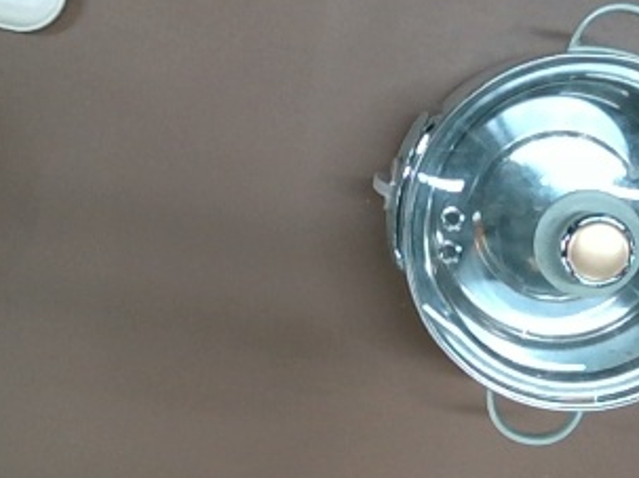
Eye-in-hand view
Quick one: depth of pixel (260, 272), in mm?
about 690 millimetres
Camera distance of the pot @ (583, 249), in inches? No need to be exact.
about 19 inches
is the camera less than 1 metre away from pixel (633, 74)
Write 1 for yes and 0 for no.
1
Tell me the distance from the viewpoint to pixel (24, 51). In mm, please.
about 685 millimetres
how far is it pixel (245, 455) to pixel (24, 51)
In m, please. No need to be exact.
about 0.37 metres
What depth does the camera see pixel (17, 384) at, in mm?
about 730 millimetres
